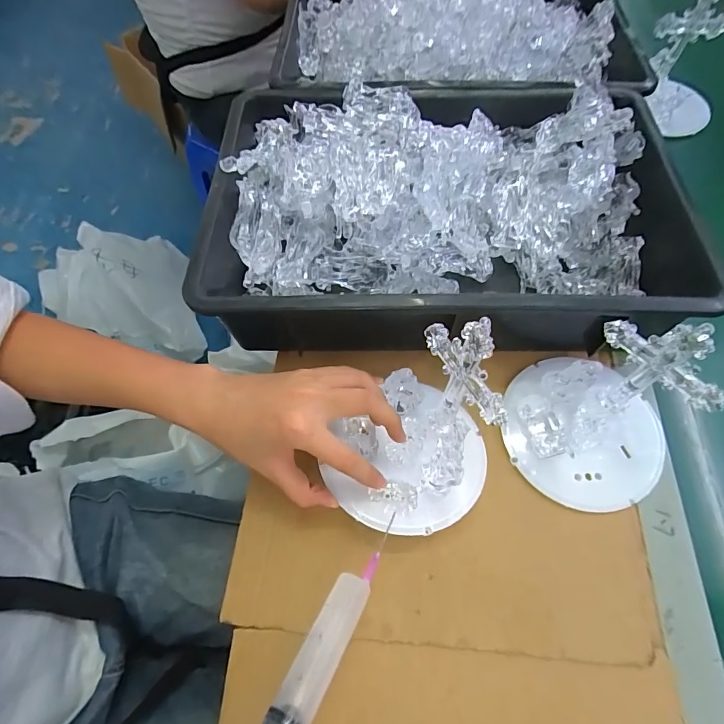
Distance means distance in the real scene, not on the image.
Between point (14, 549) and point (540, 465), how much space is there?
0.44 metres

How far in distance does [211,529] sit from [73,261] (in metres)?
0.98

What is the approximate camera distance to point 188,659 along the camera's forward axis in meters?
0.42

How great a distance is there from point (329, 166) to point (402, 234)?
0.290 feet

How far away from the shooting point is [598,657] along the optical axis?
27.2 cm

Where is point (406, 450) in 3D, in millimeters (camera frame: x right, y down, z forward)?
(34, 67, 310)

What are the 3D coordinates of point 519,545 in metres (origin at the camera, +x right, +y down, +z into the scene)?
(0.122, 0.141, 0.311)

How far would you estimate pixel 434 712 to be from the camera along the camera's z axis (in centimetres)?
26.3

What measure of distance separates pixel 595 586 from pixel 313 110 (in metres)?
0.47

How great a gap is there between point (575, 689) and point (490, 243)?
0.36 metres

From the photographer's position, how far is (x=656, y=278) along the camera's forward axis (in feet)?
1.16

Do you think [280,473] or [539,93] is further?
[539,93]

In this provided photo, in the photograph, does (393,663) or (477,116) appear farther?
(477,116)

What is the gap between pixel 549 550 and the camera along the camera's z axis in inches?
12.10

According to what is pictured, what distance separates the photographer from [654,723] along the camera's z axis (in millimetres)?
254

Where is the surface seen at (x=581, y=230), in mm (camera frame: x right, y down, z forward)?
(211, -126, 389)

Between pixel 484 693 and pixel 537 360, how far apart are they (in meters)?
0.26

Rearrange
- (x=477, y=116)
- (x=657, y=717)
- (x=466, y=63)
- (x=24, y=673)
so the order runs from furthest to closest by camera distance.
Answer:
(x=466, y=63) → (x=477, y=116) → (x=24, y=673) → (x=657, y=717)

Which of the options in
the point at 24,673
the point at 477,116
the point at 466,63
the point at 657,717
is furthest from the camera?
the point at 466,63

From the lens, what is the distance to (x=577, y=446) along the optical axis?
12.82 inches

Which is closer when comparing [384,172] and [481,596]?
[481,596]

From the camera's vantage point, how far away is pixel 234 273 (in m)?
0.39

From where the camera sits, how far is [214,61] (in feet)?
2.49
